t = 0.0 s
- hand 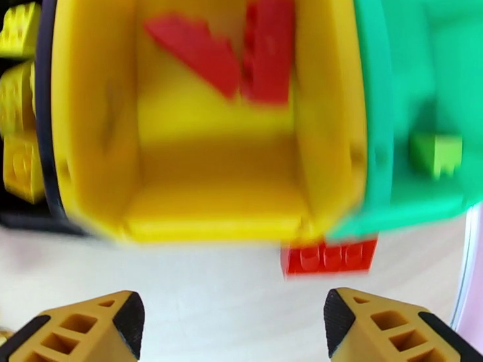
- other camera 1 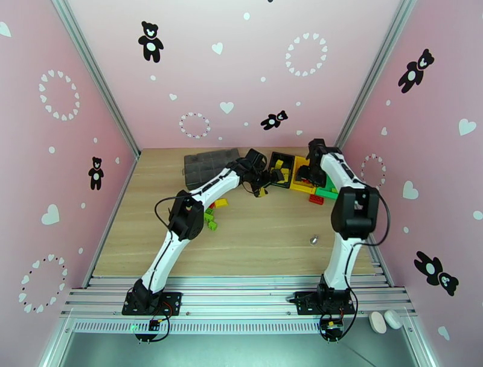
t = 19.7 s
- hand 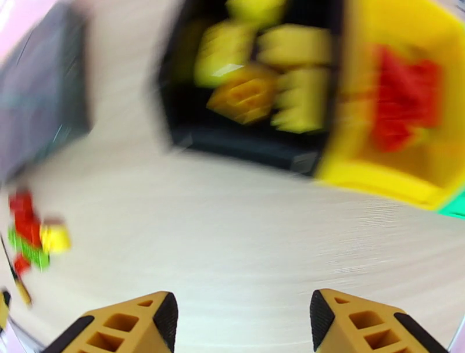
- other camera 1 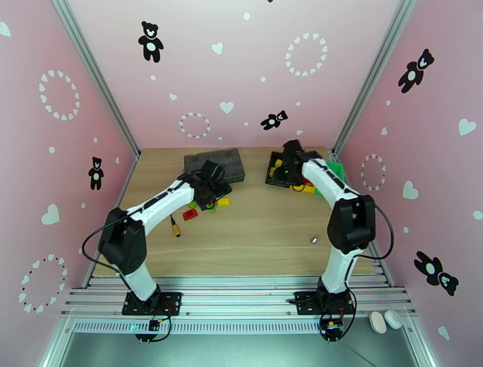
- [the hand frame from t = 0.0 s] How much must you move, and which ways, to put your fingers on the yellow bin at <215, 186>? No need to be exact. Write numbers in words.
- Left by one centimetre, up by zero centimetres, forward by eight centimetres.
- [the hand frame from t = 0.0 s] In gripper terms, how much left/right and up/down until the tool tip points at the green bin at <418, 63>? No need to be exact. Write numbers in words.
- Right by fourteen centimetres, up by nine centimetres.
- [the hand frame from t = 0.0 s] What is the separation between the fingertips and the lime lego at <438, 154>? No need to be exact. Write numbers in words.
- Fifteen centimetres.
